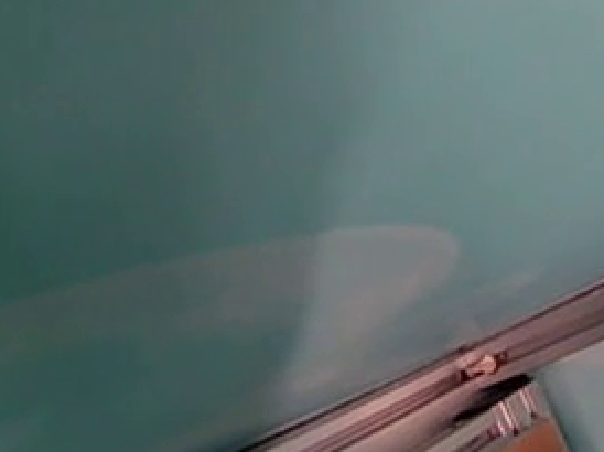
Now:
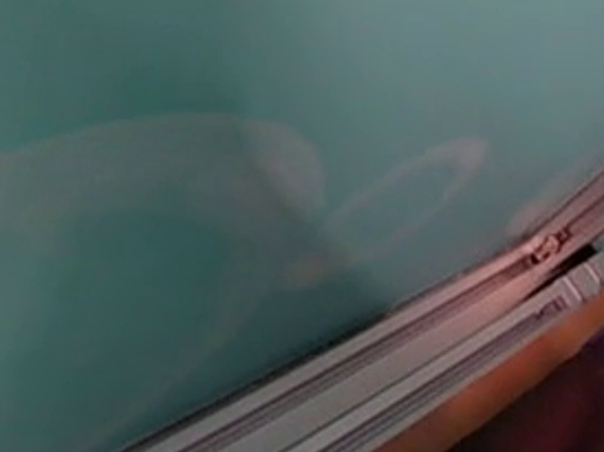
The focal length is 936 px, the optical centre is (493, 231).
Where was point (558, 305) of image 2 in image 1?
[492, 433]
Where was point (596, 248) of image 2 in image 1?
[531, 377]
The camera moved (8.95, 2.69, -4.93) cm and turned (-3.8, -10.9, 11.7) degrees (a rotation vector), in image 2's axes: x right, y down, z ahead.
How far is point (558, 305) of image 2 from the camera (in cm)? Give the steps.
Same point in image 1: (492, 433)
Lens distortion: small
Without the rotation = (492, 433) rotated by (3.8, 10.9, -11.7) degrees = (705, 350)
Parallax in x = 705 - 558 = 147 px
Pixels from centre = 705 - 493 = 212 px
Depth = (focal length * move right - pixels from centre * move ahead) / parallax = (936 * 8.95 - 212 * (-4.93)) / 147 = (8377.2 - (-1045.16)) / 147 = 9422.36 / 147 = 64.1 cm
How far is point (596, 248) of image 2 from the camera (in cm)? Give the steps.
Same point in image 1: (531, 377)
Lens distortion: small
Without the rotation = (531, 377) rotated by (3.8, 10.9, -11.7) degrees = (734, 288)
Parallax in x = 734 - 596 = 138 px
Pixels from centre = 734 - 493 = 241 px
Depth = (focal length * move right - pixels from centre * move ahead) / parallax = (936 * 8.95 - 241 * (-4.93)) / 138 = (8377.2 - (-1188.13)) / 138 = 9565.33 / 138 = 69.3 cm
